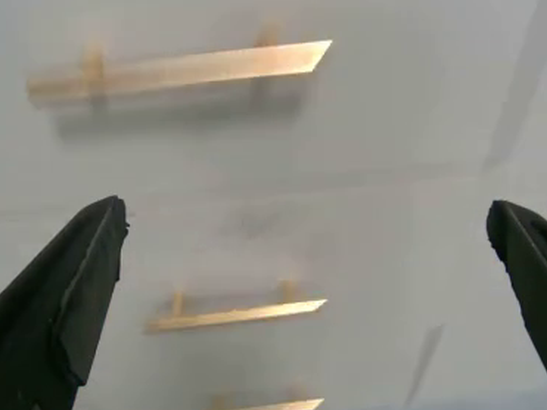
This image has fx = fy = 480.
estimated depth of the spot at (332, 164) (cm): 29.5
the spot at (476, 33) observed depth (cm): 24.1
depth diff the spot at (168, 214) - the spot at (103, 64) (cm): 7.7
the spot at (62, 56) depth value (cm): 23.0
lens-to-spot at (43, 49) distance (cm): 22.6
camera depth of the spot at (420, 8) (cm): 23.0
